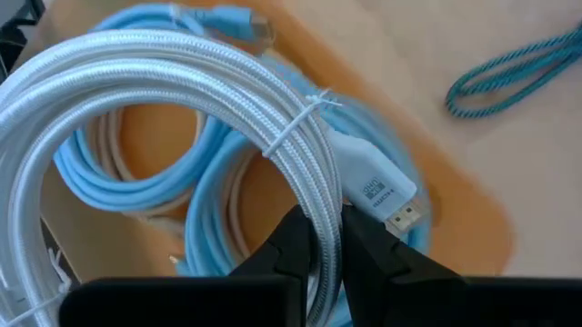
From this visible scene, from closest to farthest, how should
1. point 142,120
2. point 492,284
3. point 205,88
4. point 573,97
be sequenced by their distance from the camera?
point 492,284, point 205,88, point 573,97, point 142,120

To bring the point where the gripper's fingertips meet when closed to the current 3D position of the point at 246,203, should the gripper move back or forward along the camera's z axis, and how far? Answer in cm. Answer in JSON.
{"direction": "forward", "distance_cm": 7.1}

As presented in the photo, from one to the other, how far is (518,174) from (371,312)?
0.13 metres

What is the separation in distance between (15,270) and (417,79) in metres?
0.19

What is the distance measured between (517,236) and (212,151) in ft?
0.53

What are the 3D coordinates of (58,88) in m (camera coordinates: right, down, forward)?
(-0.067, -0.022, 0.084)

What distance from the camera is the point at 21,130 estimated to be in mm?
91

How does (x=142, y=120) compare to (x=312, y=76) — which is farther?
(x=142, y=120)

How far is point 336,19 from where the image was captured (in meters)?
0.18

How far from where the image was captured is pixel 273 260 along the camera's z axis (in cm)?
6.4

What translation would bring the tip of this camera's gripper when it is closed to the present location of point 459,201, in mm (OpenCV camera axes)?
(79, 1, 46)

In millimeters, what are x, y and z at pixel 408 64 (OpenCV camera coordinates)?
(65, -56, 162)

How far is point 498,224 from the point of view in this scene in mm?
148

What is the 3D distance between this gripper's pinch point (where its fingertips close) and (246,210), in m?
0.08

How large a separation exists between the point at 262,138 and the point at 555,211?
5.91 inches

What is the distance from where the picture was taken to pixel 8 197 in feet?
0.32

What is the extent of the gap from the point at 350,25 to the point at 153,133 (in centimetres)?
15.5

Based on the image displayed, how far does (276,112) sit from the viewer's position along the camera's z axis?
8.1cm

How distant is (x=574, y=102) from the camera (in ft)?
0.45

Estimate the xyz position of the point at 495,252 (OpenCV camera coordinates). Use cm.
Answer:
(10.5, 4.5, 14.9)

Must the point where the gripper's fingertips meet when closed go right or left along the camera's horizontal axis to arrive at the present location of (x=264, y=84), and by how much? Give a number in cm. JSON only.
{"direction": "left", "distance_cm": 1.8}

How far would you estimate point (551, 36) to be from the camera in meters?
0.14

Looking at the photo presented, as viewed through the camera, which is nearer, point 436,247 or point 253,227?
point 436,247

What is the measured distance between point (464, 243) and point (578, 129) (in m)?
0.07

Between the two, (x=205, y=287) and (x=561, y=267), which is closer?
(x=205, y=287)

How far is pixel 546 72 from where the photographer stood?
0.460ft

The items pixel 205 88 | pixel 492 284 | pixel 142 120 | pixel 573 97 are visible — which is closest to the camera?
pixel 492 284
